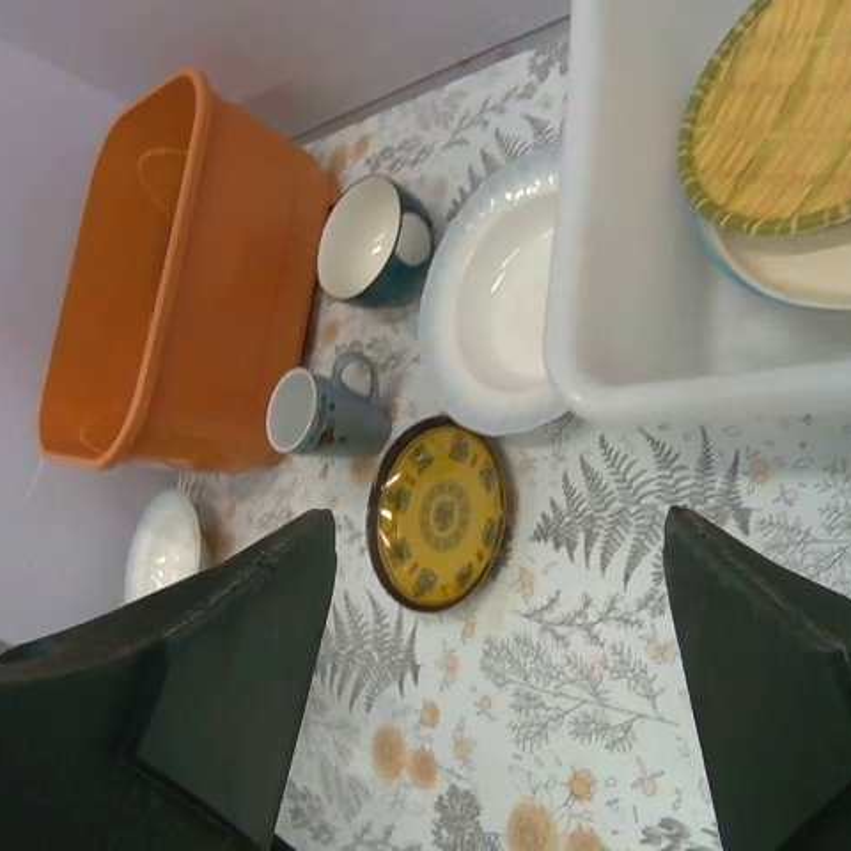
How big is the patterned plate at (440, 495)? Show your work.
True size ≈ 14.8 cm
Edge pixels: (437, 417), (437, 608)
Apparent size = 608 - 417 = 191 px
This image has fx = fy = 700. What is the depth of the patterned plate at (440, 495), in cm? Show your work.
Depth = focal length × true size / apparent size = 700 × 14.8 / 191 = 54.2 cm
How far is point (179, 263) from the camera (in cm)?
58.6
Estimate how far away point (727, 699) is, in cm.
10.8
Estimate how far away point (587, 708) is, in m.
0.435
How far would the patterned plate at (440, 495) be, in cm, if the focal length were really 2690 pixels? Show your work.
Depth = focal length × true size / apparent size = 2690 × 14.8 / 191 = 208.4 cm
